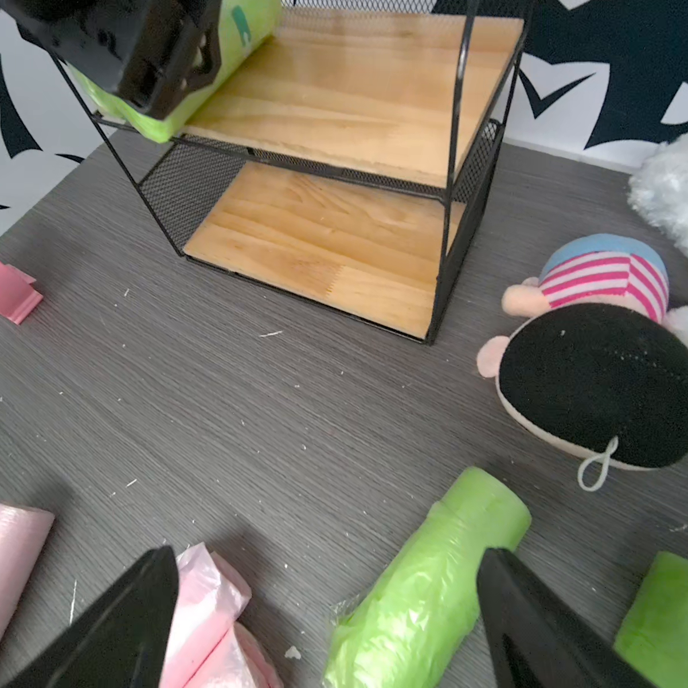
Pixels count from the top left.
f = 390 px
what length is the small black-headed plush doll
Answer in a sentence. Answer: In the real world, the longest dimension of the small black-headed plush doll is about 6.0 in.
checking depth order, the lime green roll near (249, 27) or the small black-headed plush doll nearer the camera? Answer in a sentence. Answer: Between the lime green roll near (249, 27) and the small black-headed plush doll, the one more in the foreground is the small black-headed plush doll.
